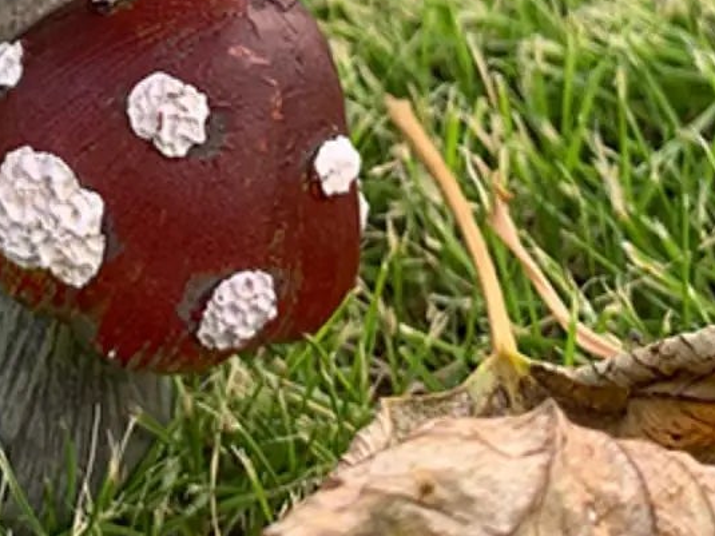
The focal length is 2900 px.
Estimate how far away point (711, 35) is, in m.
0.467
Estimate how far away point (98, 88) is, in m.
0.365
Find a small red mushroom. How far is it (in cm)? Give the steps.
Position in the image: (169, 166)
Edges: (76, 2), (265, 342)
Size in pixels = √((265 - 76)² + (342 - 2)²) = 389 px
Physical size ≈ 4.9 cm
Distance from the camera = focal length · physical size / size in pixels = 2900 · 4.9 / 389 = 36.5 cm
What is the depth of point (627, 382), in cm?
36.3
